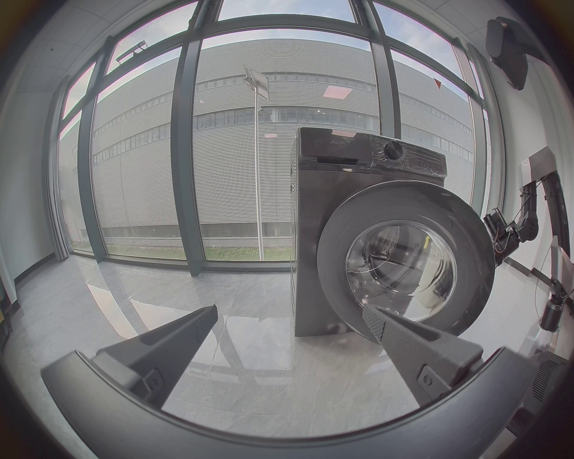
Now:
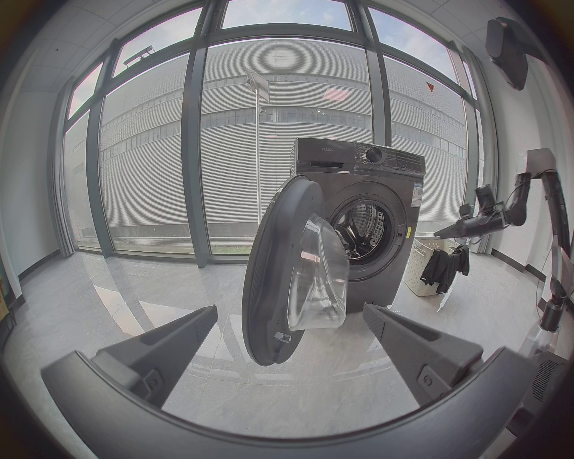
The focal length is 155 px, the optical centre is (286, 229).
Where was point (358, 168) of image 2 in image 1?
[375, 166]
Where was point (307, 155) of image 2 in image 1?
[312, 149]
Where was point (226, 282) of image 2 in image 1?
[221, 292]
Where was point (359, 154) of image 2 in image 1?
[376, 149]
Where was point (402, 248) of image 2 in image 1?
[419, 259]
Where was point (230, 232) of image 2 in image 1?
[226, 238]
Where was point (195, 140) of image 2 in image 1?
[187, 138]
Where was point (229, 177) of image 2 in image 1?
[224, 177]
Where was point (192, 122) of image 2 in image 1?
[184, 118]
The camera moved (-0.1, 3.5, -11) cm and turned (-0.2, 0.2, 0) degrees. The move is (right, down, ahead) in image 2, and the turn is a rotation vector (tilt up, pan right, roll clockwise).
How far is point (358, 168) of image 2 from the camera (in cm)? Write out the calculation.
In image 1: (375, 166)
Lens distortion: too large to triangulate
Depth by eye ≈ 50.9 cm
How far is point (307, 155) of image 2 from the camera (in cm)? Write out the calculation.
In image 1: (312, 149)
Lens distortion: too large to triangulate
Depth by eye ≈ 49.3 cm
